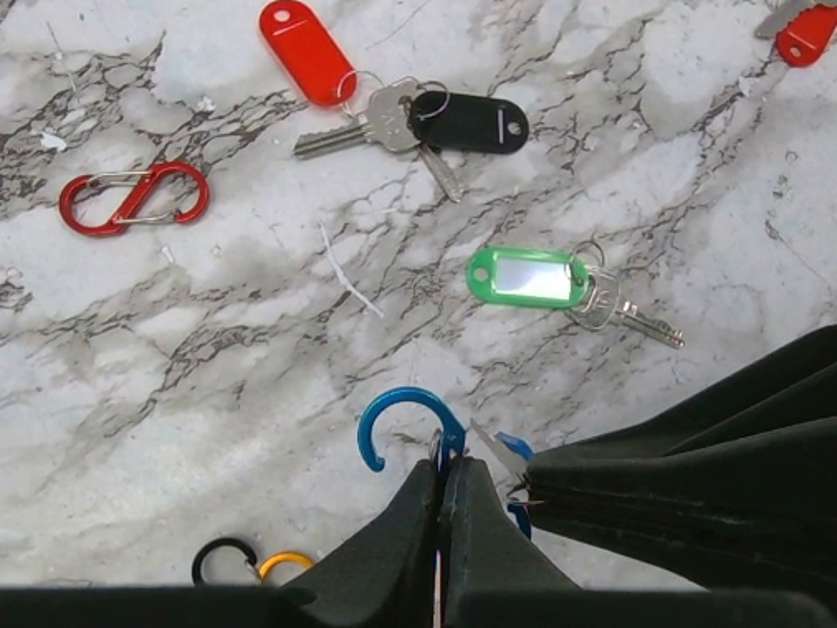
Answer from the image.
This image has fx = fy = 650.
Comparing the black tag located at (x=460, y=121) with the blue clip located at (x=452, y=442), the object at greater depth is the black tag.
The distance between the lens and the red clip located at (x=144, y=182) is 23.1 centimetres.
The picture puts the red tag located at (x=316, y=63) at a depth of 24.7 centimetres.
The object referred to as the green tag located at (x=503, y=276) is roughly 4.9 centimetres long.
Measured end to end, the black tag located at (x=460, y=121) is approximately 4.9 centimetres.
